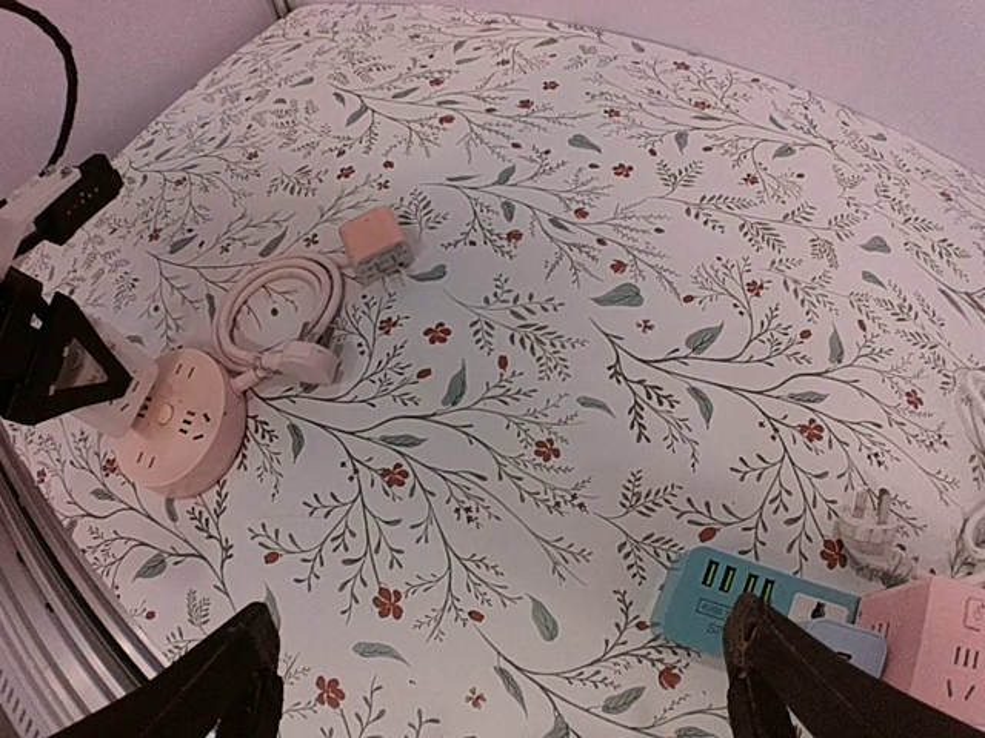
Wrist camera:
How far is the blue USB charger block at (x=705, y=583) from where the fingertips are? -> Around 16.8 centimetres.
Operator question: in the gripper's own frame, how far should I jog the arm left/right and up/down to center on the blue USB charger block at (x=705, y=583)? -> Right 9.9 centimetres, down 9.8 centimetres.
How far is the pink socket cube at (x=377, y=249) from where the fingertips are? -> Around 29.2 centimetres.
